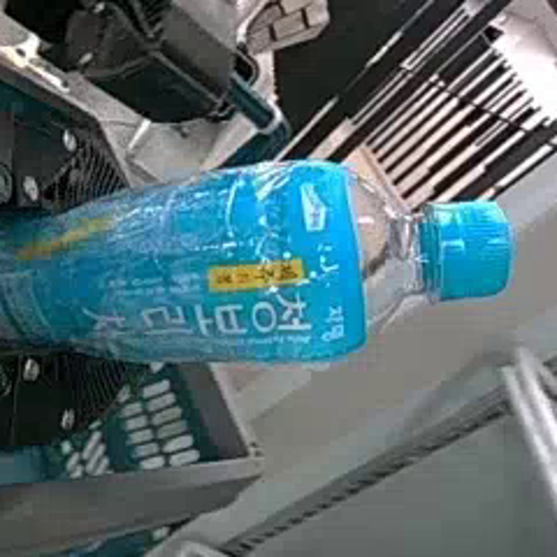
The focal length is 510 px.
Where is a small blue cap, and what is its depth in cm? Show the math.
Pixel: (465, 230)
Endpoints: (464, 202), (470, 295)
Apparent size = √((470 − 464)² + (295 − 202)²) = 93 px
Real size ≈ 2.2 cm
Distance = focal length × real size / apparent size = 510 × 2.2 / 93 = 12.1 cm
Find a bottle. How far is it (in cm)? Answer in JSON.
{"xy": [247, 263], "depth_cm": 10.4}
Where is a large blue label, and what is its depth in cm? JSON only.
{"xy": [203, 270], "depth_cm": 10.8}
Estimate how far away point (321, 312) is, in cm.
10.4
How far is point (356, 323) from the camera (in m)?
0.107
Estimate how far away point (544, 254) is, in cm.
24.2
